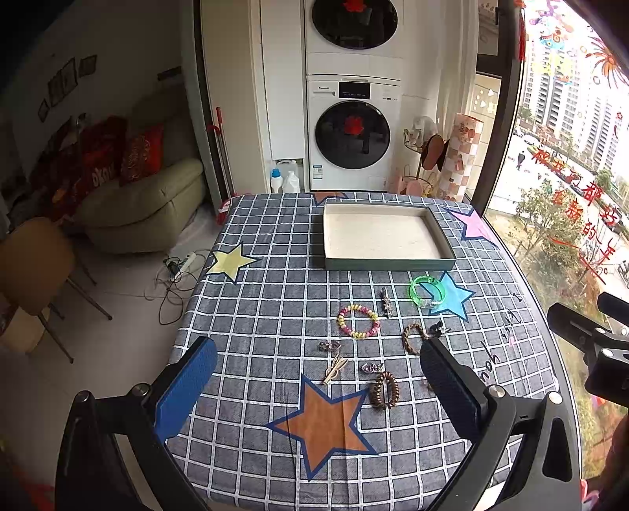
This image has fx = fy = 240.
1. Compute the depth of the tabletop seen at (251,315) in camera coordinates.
~427 mm
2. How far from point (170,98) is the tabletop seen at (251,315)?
~1564 mm
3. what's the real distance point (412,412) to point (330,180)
~1628 mm
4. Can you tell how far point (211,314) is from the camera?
~429 mm
